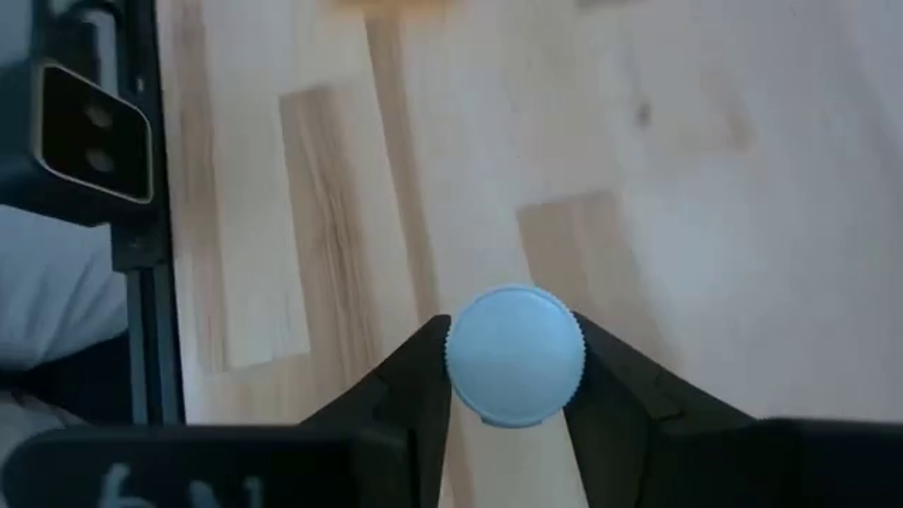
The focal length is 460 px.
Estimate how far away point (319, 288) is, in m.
0.183
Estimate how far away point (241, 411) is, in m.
0.180
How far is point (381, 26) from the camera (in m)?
0.199
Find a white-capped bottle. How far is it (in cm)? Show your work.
Position in the image: (515, 357)
Opposite edges: (466, 306), (565, 405)
Span in the image = sqrt((565 - 466)^2 + (405 - 306)^2) = 140 px
Physical span: about 2.5 cm
Distance from the camera = focal length * physical span / span in the image = 460 * 2.5 / 140 = 8.2 cm
